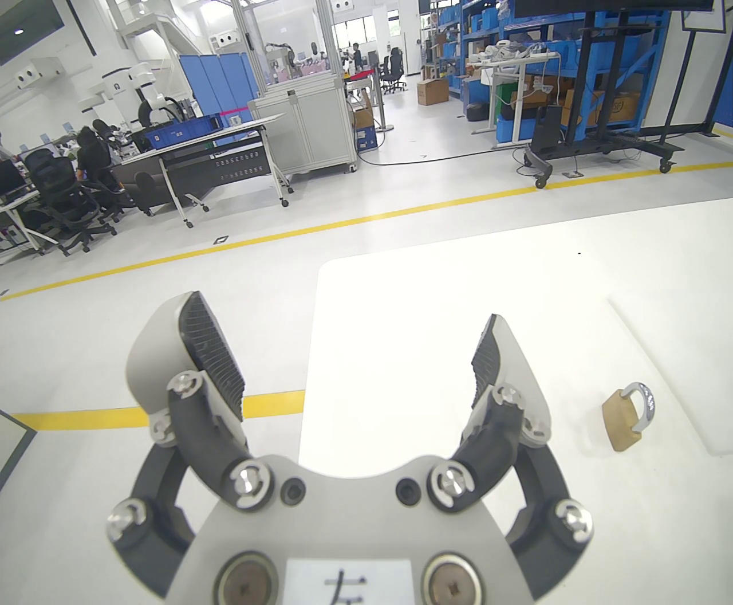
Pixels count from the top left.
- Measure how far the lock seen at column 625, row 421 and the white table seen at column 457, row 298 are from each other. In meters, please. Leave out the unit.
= 0.22
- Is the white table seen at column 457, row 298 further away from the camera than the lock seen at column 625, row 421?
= yes
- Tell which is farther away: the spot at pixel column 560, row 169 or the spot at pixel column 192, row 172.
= spot at pixel column 192, row 172
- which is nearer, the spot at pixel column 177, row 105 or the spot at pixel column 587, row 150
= spot at pixel column 587, row 150
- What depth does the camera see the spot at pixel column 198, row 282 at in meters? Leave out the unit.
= 1.99
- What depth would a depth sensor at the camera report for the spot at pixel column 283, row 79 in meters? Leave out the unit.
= 2.72
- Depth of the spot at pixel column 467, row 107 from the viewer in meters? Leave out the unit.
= 4.07
